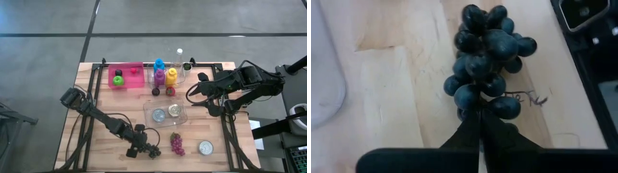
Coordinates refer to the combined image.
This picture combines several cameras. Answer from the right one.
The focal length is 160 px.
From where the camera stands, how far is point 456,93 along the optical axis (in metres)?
0.113

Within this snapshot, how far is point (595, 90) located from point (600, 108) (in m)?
0.021

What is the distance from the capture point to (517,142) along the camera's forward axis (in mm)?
62

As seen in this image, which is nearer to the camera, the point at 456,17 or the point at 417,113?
the point at 417,113

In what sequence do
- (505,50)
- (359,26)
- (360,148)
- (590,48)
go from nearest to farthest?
(505,50)
(360,148)
(359,26)
(590,48)

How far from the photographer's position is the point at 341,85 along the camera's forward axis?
0.442ft

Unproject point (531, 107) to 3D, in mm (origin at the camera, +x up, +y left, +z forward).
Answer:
(-20, -68, 161)

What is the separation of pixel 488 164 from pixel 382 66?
4.93 inches

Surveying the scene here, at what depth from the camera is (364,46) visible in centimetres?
14.6

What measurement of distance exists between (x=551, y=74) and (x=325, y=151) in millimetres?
223

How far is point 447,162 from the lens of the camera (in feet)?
0.117

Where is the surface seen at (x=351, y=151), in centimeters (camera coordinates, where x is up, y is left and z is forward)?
(-5.1, 9.3, 12.5)

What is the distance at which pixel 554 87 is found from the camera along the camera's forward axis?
171mm

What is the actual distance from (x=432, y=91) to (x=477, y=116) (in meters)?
0.068

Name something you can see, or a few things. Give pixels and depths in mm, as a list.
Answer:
- dark grapes (486, 57): 103 mm
- table (398, 96): 141 mm

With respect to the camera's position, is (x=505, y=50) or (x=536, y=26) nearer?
(x=505, y=50)

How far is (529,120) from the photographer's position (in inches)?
6.21

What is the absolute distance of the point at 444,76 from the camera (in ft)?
0.500
